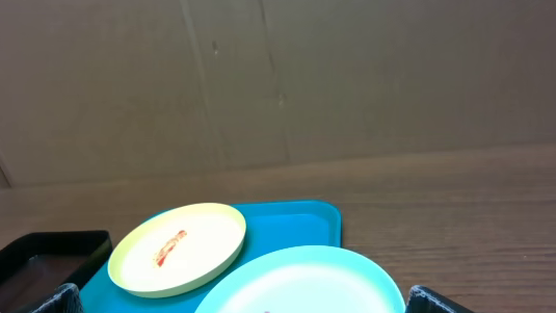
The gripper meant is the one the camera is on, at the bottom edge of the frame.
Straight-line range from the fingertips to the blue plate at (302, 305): 24 centimeters.
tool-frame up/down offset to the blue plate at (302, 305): 17 centimeters down.
